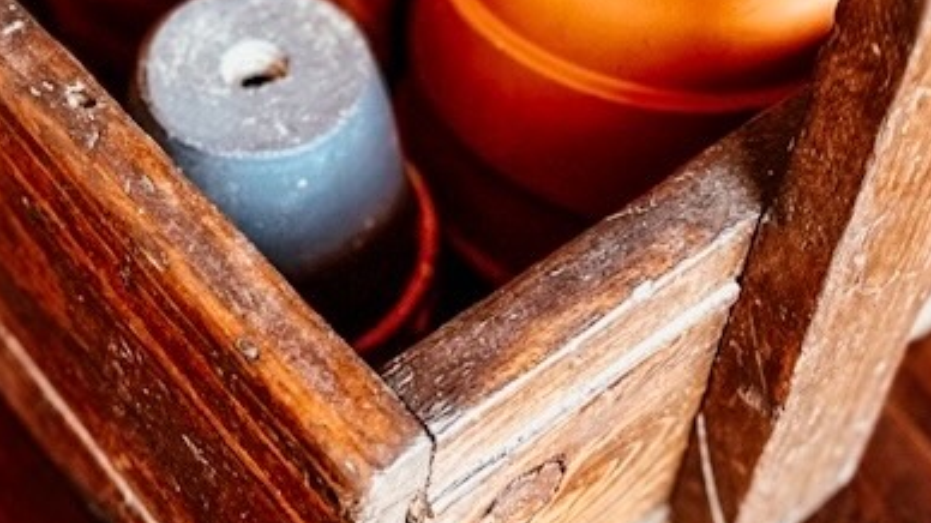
**Question:** How long is the blue clay pot located at x=279, y=121 in reality? No need to be exact.
**Answer:** 0.07 meters

**Question:** What is the depth value of the blue clay pot located at x=279, y=121? No need to be exact.
**Answer:** 0.63 meters

